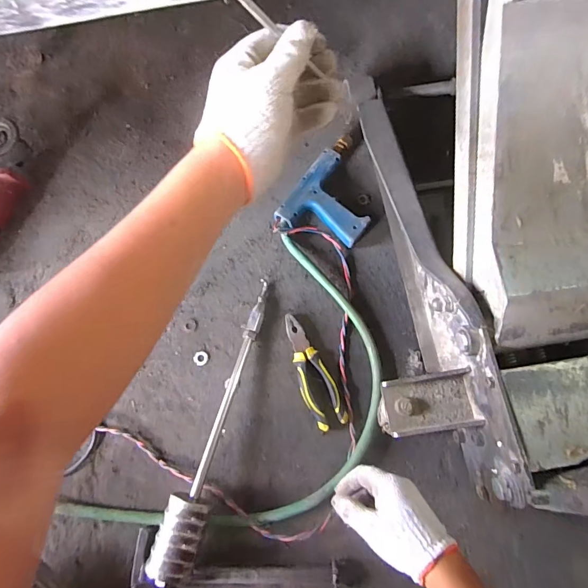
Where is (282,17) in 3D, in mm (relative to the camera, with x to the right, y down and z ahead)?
(-26, -604, 867)

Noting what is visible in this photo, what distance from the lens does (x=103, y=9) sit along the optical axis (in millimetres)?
313

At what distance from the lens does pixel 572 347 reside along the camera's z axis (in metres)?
0.533

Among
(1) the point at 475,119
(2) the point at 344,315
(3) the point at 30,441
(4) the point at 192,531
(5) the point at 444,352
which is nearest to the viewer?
(3) the point at 30,441

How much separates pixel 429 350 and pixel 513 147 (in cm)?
32.7

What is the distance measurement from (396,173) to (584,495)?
48.7 cm

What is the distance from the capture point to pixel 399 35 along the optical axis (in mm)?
848

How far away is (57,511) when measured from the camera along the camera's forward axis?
60.2cm

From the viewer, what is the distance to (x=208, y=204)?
289mm

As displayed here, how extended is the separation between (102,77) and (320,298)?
0.663 metres

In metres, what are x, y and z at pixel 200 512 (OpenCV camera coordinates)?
(-0.133, 0.311, 0.551)

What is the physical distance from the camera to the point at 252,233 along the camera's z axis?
0.729 metres

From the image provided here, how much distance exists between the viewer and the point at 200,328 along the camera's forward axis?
27.05 inches

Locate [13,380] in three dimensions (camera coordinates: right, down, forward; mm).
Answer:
(-163, 51, 225)

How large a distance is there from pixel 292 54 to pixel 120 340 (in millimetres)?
249

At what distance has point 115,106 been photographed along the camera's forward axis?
0.812 metres

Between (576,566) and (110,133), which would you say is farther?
(110,133)

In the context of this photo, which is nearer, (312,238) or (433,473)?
(433,473)

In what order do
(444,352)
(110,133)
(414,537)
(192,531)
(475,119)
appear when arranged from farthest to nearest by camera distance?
(110,133) → (444,352) → (192,531) → (475,119) → (414,537)

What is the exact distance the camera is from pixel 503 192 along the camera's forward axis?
0.454m

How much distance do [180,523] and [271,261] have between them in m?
0.436

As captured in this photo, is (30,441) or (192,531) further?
(192,531)

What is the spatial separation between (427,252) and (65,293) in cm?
47.9
